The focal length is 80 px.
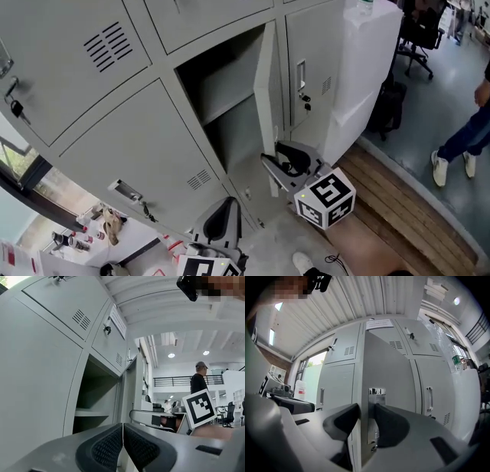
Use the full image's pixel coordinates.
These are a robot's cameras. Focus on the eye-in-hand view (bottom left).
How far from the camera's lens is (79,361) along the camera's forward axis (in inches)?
9.63

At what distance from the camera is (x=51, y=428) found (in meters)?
0.132

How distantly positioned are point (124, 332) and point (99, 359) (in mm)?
394

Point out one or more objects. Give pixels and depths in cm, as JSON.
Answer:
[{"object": "ceiling lamps", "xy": [172, 355], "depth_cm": 556.7}]

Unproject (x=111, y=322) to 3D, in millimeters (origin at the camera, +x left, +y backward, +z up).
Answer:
(63, -446, 302)

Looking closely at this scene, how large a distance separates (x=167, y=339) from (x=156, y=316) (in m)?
4.091

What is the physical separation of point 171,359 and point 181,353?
0.871m

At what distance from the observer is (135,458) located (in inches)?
2.45

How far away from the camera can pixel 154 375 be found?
6.574 meters

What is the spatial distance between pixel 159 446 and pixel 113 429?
5.3 centimetres

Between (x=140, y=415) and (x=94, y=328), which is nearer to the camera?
(x=140, y=415)

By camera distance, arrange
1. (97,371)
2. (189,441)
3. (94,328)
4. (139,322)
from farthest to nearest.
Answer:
(139,322) → (97,371) → (94,328) → (189,441)

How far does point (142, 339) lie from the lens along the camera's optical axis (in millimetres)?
4544

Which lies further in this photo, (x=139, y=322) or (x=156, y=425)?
(x=139, y=322)

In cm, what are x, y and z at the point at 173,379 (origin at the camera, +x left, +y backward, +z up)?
(-405.1, -590.2, -33.5)

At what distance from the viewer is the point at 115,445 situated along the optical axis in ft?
0.239

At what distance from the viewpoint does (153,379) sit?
6509 mm

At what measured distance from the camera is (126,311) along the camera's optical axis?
58.16 inches
